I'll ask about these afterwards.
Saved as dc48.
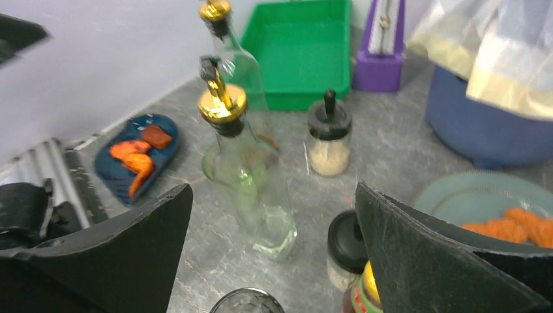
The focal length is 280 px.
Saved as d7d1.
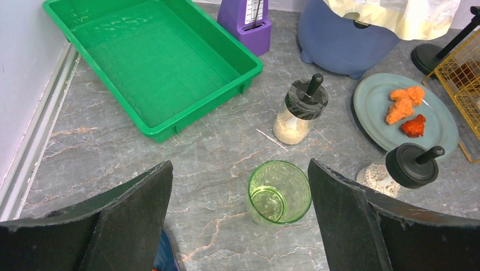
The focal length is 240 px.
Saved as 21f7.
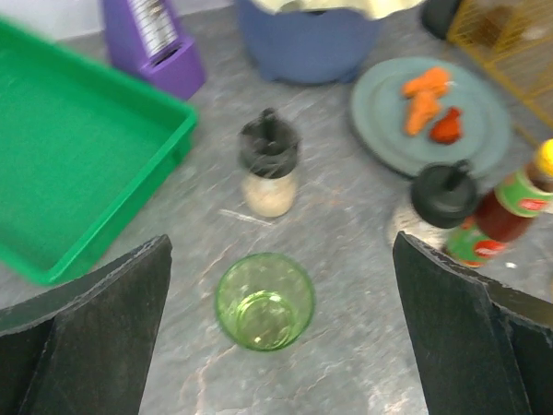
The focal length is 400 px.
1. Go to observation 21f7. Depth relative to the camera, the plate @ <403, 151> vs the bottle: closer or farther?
farther
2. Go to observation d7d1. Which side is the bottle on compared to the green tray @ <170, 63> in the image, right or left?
right
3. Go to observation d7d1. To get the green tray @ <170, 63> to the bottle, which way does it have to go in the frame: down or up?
down
